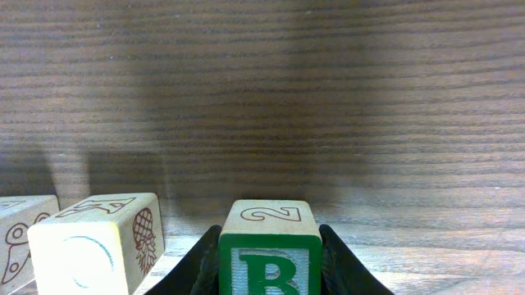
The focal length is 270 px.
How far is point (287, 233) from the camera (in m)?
0.076
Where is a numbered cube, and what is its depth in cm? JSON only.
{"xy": [271, 242], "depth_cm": 7.6}
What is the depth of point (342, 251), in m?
0.075
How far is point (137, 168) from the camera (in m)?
0.110
